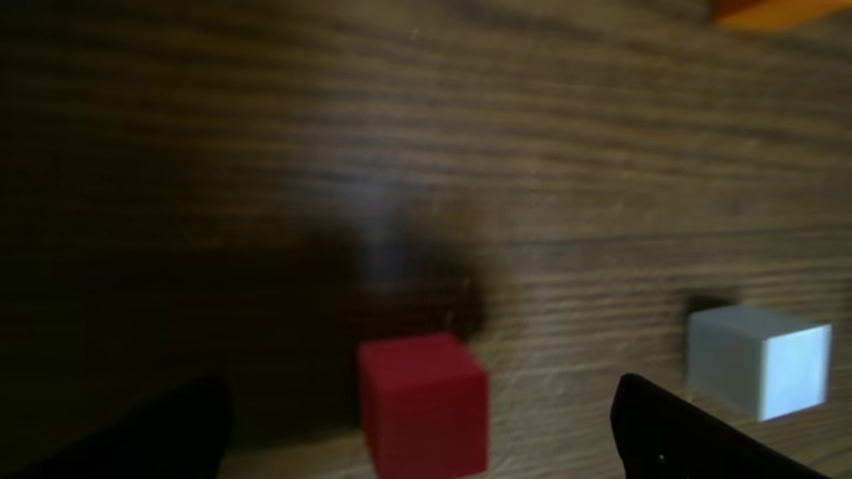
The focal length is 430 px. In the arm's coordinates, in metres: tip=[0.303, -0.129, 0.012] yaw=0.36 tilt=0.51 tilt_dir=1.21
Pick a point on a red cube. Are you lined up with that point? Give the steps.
Red cube: pixel (422, 402)
Spot straight below the gripper: (417, 400)
Error right in the picture ~ 0.000 m
Error up in the picture ~ 0.002 m
Picture right, in the arm's axes = (cos(yaw), sin(yaw)) = (cos(0.36), sin(0.36)) = (0.936, 0.352)
Picture up, in the arm's axes = (-sin(yaw), cos(yaw)) = (-0.352, 0.936)
Move = error right * picture right + error up * picture up = 0.000 * (0.936, 0.352) + 0.002 * (-0.352, 0.936) = (-0.001, 0.002) m
Target = tip + move = (0.303, -0.129) + (-0.001, 0.002) = (0.302, -0.127) m
Distance to move = sqrt((-0.001)**2 + 0.002**2) = 0.002 m
Lined up (within 0.02 m)? 0.002 < 0.02, so yes
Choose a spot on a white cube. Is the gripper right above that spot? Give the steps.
White cube: pixel (759, 359)
Spot straight below the gripper: (417, 400)
Error right in the picture ~ 0.104 m
Error up in the picture ~ -0.001 m
Picture right, in the arm's axes = (cos(yaw), sin(yaw)) = (cos(0.36), sin(0.36)) = (0.936, 0.352)
Picture up, in the arm's axes = (-sin(yaw), cos(yaw)) = (-0.352, 0.936)
Move = error right * picture right + error up * picture up = 0.104 * (0.936, 0.352) + (-0.001) * (-0.352, 0.936) = (0.098, 0.036) m
Target = tip + move = (0.303, -0.129) + (0.098, 0.036) = (0.401, -0.093) m
Distance to move = sqrt(0.098**2 + 0.036**2) = 0.104 m
Lined up (within 0.02 m)? 0.104 >= 0.02, so no
